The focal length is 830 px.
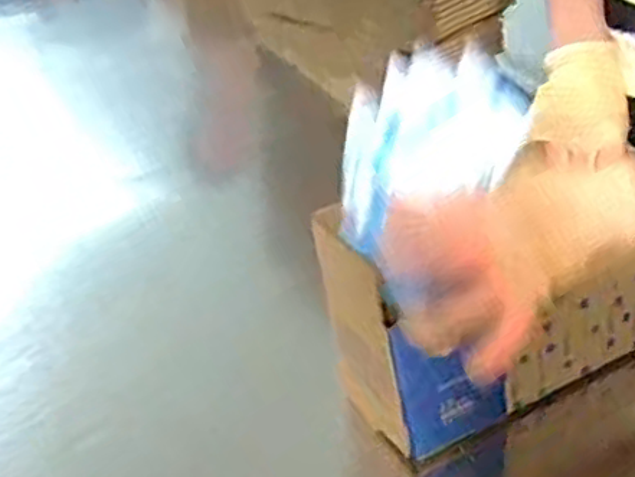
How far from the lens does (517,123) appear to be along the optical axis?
0.491 m

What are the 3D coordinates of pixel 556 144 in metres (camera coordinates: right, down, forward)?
(0.191, -0.076, 0.645)

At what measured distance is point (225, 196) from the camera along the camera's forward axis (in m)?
2.329

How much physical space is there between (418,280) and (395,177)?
0.234ft

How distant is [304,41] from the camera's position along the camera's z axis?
1.186m

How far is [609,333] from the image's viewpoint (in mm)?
640

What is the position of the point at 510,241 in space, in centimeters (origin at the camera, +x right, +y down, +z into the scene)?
(11.8, 0.2, 50.1)

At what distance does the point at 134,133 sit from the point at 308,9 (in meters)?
1.270

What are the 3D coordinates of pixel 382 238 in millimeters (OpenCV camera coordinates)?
(43, 0, 545)

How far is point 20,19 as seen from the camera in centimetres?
218.5

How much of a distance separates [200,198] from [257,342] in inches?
19.74

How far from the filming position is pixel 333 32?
3.750 feet

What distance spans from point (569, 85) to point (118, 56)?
67.41 inches

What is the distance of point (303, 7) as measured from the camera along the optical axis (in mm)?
1145

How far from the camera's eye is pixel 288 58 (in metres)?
1.230

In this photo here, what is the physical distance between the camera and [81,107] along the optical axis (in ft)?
7.562

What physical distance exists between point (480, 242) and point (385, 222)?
6.5 centimetres

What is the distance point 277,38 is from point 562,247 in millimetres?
787
